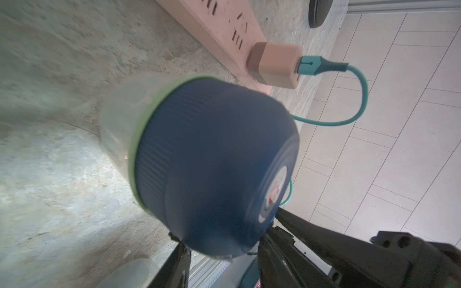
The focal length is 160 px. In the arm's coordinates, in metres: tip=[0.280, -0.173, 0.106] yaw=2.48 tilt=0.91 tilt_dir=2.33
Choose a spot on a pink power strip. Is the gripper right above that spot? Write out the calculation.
Pink power strip: pixel (221, 23)
Going straight down, the gripper lands at: (140, 172)
Gap right in the image ≈ 0.080 m
Gap up in the image ≈ 0.103 m
Image right, in the arm's axes = (cos(yaw), sin(yaw)) = (cos(2.48), sin(2.48)) = (-0.789, 0.614)
Image up, in the arm's axes = (-sin(yaw), cos(yaw)) = (-0.614, -0.789)
Move = gap right * image right + gap up * image up = 0.080 * (-0.789, 0.614) + 0.103 * (-0.614, -0.789) = (-0.126, -0.032) m
Goal = tip + move = (0.280, -0.173) + (-0.126, -0.032) = (0.154, -0.205) m
Distance to move = sqrt((-0.126)^2 + (-0.032)^2) = 0.130 m
Lined up (within 0.02 m)? 0.130 >= 0.02, so no
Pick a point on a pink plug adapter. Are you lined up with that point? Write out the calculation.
Pink plug adapter: pixel (274, 59)
Going straight down, the gripper lands at: (140, 172)
Gap right in the image ≈ 0.121 m
Gap up in the image ≈ 0.078 m
Image right, in the arm's axes = (cos(yaw), sin(yaw)) = (cos(2.48), sin(2.48)) = (-0.789, 0.614)
Image up, in the arm's axes = (-sin(yaw), cos(yaw)) = (-0.614, -0.789)
Move = gap right * image right + gap up * image up = 0.121 * (-0.789, 0.614) + 0.078 * (-0.614, -0.789) = (-0.143, 0.013) m
Goal = tip + move = (0.280, -0.173) + (-0.143, 0.013) = (0.137, -0.160) m
Distance to move = sqrt((-0.143)^2 + 0.013^2) = 0.144 m
Lined up (within 0.02 m)? 0.144 >= 0.02, so no
